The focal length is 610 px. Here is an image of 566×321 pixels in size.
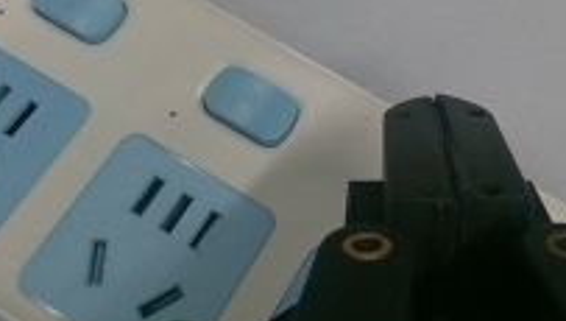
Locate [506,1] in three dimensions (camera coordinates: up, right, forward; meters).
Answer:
(0.045, 0.063, 0.161)

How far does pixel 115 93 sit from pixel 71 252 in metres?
0.03

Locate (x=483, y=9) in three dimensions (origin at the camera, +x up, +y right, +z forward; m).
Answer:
(0.042, 0.056, 0.161)

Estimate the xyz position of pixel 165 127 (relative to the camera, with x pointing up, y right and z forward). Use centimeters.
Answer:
(0.7, -2.2, 12.3)

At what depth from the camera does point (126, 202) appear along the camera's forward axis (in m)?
0.12

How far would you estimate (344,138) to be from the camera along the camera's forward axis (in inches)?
4.77

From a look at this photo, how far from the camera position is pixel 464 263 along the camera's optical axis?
7.8cm

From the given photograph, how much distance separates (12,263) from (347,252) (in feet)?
0.23

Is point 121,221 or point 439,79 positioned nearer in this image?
point 121,221

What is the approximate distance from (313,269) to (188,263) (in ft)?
0.17

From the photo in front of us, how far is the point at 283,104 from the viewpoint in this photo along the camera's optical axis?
0.400 ft

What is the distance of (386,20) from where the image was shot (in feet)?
0.53

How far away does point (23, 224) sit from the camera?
11.9 centimetres

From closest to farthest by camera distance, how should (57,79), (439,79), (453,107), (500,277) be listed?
1. (500,277)
2. (453,107)
3. (57,79)
4. (439,79)

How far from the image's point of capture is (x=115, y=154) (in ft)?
0.40

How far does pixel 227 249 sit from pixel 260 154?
19 millimetres

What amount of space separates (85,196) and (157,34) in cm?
3.5

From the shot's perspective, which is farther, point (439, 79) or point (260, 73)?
point (439, 79)

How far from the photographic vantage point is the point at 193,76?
125 mm

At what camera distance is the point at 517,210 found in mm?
76

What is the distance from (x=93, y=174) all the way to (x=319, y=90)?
4.6 centimetres

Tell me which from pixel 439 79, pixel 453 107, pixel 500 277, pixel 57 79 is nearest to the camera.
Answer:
pixel 500 277

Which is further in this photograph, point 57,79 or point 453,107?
point 57,79
